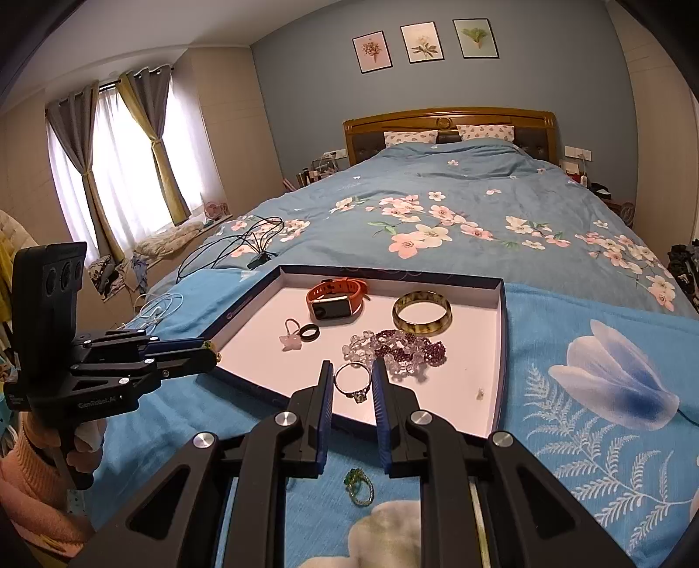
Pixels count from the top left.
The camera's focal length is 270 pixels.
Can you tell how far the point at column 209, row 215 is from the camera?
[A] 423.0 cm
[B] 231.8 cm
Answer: B
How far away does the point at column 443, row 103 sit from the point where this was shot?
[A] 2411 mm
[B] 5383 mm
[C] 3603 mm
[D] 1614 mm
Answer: D
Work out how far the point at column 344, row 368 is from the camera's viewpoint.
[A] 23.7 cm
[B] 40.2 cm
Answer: A
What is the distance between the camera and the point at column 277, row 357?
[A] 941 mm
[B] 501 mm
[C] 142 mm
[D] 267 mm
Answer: D
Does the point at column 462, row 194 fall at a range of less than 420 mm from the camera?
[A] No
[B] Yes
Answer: A
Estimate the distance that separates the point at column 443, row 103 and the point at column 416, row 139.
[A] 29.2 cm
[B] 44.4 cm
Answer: B
